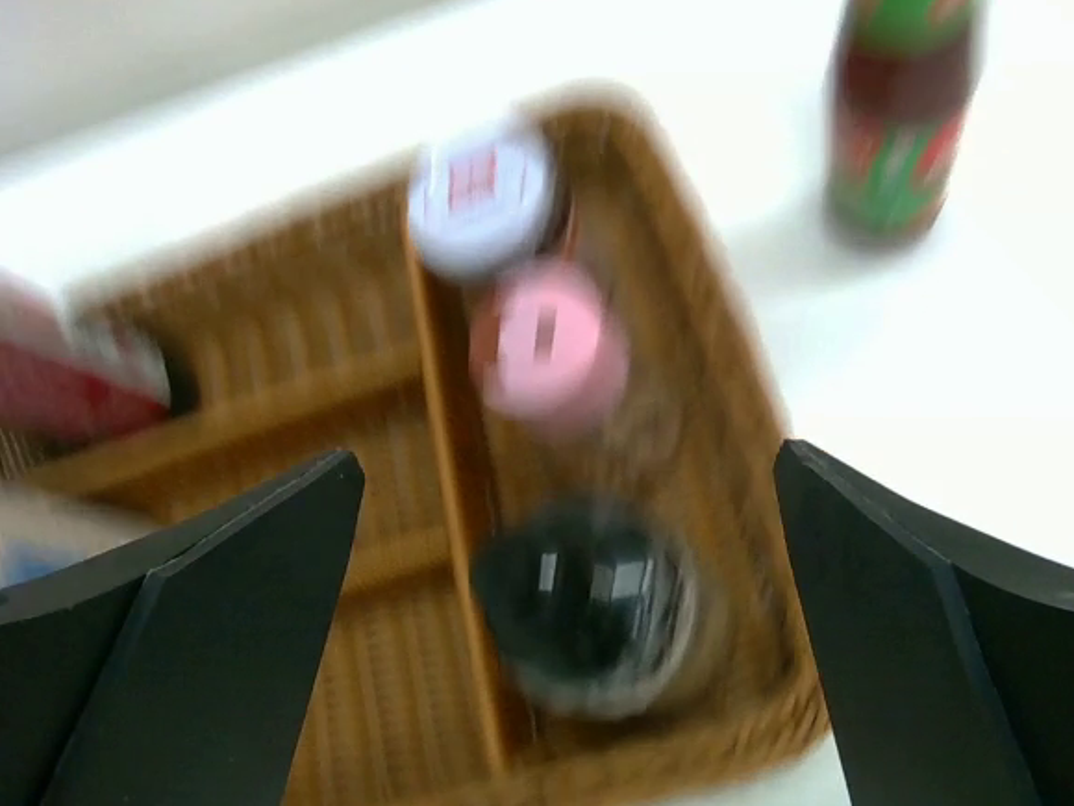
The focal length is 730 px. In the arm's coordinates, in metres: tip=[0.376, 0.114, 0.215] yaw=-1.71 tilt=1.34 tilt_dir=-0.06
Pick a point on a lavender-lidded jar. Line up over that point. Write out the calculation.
Lavender-lidded jar: at (480, 195)
Where the gripper would land: (644, 536)
Gap right in the image ~ -0.062 m
Gap up in the image ~ 0.139 m
Image right, in the arm's axes = (cos(yaw), sin(yaw)) = (cos(-1.71), sin(-1.71)) = (-0.139, -0.990)
Image up, in the arm's axes = (-sin(yaw), cos(yaw)) = (0.990, -0.139)
Move = gap right * image right + gap up * image up = -0.062 * (-0.139, -0.990) + 0.139 * (0.990, -0.139) = (0.146, 0.042) m
Goal = tip + move = (0.376, 0.114) + (0.146, 0.042) = (0.522, 0.156) m
Length of the move = sqrt(0.146**2 + 0.042**2) = 0.152 m
Lined up already (within 0.02 m)? 0.152 >= 0.02, so no
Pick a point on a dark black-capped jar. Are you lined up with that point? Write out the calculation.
Dark black-capped jar: at (584, 603)
Where the gripper would land: (644, 536)
Gap right in the image ~ -0.015 m
Gap up in the image ~ -0.019 m
Image right, in the arm's axes = (cos(yaw), sin(yaw)) = (cos(-1.71), sin(-1.71)) = (-0.139, -0.990)
Image up, in the arm's axes = (-sin(yaw), cos(yaw)) = (0.990, -0.139)
Move = gap right * image right + gap up * image up = -0.015 * (-0.139, -0.990) + (-0.019) * (0.990, -0.139) = (-0.017, 0.017) m
Goal = tip + move = (0.376, 0.114) + (-0.017, 0.017) = (0.359, 0.131) m
Length of the move = sqrt((-0.017)**2 + 0.017**2) = 0.024 m
Lined up (within 0.02 m)? 0.024 >= 0.02, so no
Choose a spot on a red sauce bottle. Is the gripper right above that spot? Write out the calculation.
Red sauce bottle: at (902, 84)
Where the gripper would land: (644, 536)
Gap right in the image ~ 0.096 m
Gap up in the image ~ 0.148 m
Image right, in the arm's axes = (cos(yaw), sin(yaw)) = (cos(-1.71), sin(-1.71)) = (-0.139, -0.990)
Image up, in the arm's axes = (-sin(yaw), cos(yaw)) = (0.990, -0.139)
Move = gap right * image right + gap up * image up = 0.096 * (-0.139, -0.990) + 0.148 * (0.990, -0.139) = (0.133, -0.116) m
Goal = tip + move = (0.376, 0.114) + (0.133, -0.116) = (0.509, -0.002) m
Length of the move = sqrt(0.133**2 + (-0.116)**2) = 0.176 m
Lined up (within 0.02 m)? 0.176 >= 0.02, so no
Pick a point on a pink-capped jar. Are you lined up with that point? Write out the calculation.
Pink-capped jar: at (547, 340)
Where the gripper would land: (644, 536)
Gap right in the image ~ -0.027 m
Gap up in the image ~ 0.062 m
Image right, in the arm's axes = (cos(yaw), sin(yaw)) = (cos(-1.71), sin(-1.71)) = (-0.139, -0.990)
Image up, in the arm's axes = (-sin(yaw), cos(yaw)) = (0.990, -0.139)
Move = gap right * image right + gap up * image up = -0.027 * (-0.139, -0.990) + 0.062 * (0.990, -0.139) = (0.065, 0.018) m
Goal = tip + move = (0.376, 0.114) + (0.065, 0.018) = (0.441, 0.132) m
Length of the move = sqrt(0.065**2 + 0.018**2) = 0.067 m
Lined up (within 0.02 m)? 0.067 >= 0.02, so no
